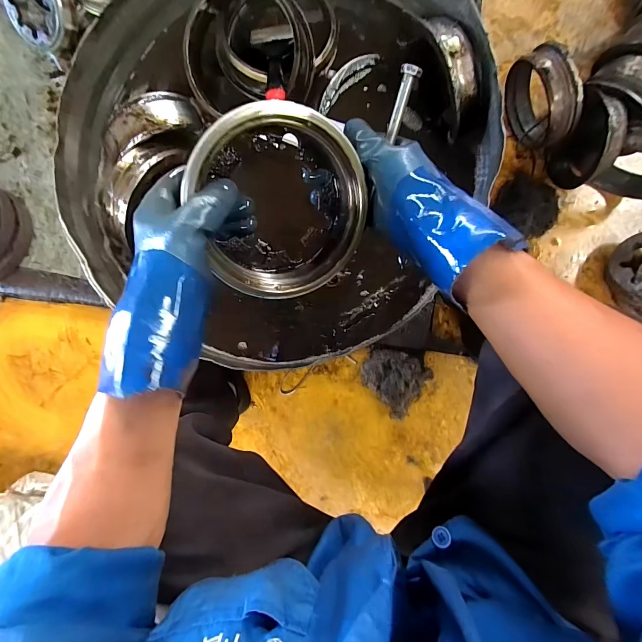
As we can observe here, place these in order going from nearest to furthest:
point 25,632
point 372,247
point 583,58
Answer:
point 25,632 < point 372,247 < point 583,58

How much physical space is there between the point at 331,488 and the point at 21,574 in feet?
2.230

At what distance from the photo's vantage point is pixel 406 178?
288mm

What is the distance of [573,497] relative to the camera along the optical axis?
0.990 ft

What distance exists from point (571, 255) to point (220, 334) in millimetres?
813

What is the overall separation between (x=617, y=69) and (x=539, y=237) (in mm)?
321

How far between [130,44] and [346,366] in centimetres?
69.8

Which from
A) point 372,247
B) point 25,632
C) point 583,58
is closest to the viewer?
point 25,632

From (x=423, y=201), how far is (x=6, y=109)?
1.141 meters

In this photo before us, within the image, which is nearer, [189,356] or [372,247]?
[189,356]

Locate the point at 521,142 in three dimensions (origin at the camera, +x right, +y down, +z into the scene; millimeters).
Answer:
(455, -405, 769)

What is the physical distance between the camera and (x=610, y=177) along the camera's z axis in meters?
0.773

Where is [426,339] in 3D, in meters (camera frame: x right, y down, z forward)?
(0.248, 0.043, 0.797)

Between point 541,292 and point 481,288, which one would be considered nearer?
point 541,292

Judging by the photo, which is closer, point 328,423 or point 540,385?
point 540,385

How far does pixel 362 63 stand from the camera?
1.534 feet

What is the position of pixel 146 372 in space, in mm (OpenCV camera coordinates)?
(-126, 37, 245)

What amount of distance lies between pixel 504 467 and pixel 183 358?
350mm

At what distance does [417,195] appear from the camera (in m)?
0.280

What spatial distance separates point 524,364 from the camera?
27.1cm

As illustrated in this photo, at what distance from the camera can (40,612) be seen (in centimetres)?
22.5

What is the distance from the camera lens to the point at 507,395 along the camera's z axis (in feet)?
1.213

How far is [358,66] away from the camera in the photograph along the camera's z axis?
0.469 m
